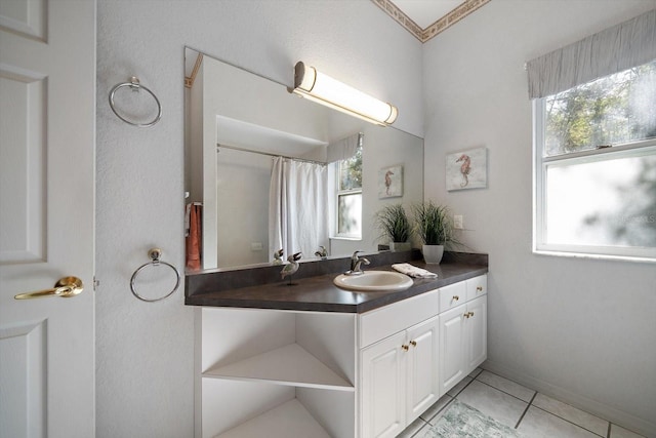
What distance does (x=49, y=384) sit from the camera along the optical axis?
2.36ft

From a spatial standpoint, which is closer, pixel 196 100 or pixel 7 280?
pixel 7 280

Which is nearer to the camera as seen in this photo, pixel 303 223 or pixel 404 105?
pixel 303 223

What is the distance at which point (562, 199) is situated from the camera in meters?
1.58

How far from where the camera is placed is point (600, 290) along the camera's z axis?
4.58 feet

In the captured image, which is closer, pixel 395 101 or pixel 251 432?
pixel 251 432

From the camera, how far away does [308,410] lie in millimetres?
1312

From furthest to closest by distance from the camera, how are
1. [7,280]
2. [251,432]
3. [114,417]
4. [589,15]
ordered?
1. [589,15]
2. [251,432]
3. [114,417]
4. [7,280]

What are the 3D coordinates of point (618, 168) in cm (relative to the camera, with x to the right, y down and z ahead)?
(165, -29, 137)

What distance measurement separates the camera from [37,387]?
2.32ft

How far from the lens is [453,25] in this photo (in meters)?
2.01

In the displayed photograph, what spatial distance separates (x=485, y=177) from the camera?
5.96 feet

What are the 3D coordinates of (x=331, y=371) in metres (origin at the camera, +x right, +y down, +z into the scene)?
(0.02, 0.69, 1.10)

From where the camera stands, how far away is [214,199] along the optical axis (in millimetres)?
1153

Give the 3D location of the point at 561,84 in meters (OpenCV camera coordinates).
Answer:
(1.42, -0.82, 1.47)

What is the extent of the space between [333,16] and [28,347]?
2100 mm

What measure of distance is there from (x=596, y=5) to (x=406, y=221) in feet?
5.44

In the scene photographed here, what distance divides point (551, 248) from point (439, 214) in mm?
733

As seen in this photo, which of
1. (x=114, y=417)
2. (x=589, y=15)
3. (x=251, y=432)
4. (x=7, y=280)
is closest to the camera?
(x=7, y=280)

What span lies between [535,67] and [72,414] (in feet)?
9.18

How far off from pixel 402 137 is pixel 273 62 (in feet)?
3.91

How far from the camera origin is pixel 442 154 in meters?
2.08

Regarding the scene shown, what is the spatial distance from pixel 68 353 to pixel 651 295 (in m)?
2.53
